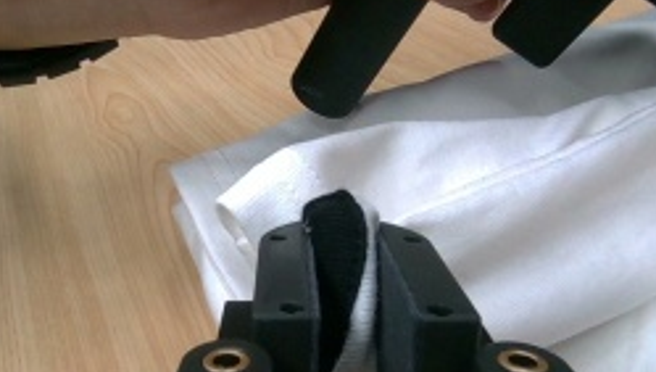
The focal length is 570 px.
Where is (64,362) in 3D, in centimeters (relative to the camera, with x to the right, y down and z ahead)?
(-9.0, 6.0, 18.6)

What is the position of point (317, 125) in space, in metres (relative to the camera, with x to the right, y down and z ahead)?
(-0.004, -0.021, 0.205)

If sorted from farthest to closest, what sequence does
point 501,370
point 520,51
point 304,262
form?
1. point 520,51
2. point 304,262
3. point 501,370

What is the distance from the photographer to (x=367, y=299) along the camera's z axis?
0.303 ft

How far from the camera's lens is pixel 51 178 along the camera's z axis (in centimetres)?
28.5

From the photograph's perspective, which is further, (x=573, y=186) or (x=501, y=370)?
(x=573, y=186)

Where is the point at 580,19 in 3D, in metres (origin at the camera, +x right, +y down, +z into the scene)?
(0.059, -0.039, 0.143)

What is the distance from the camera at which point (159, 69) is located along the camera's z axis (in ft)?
1.201

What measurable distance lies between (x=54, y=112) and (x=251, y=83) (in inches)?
5.10

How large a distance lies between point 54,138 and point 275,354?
0.294 metres

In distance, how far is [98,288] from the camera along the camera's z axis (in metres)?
0.212

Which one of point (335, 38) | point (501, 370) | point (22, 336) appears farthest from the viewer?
point (22, 336)

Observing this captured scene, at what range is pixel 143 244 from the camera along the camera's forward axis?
0.229 meters

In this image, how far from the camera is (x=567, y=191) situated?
0.125m

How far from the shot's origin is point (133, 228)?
23.9 centimetres

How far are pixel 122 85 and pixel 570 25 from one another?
285 mm

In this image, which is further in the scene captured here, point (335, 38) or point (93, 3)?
point (335, 38)

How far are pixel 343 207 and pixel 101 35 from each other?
0.081 meters

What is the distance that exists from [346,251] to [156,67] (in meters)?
0.307

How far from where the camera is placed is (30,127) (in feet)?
1.105

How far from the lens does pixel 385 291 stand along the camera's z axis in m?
0.090

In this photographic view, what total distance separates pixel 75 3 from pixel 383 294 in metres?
0.100

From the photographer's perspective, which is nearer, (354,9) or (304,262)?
(304,262)
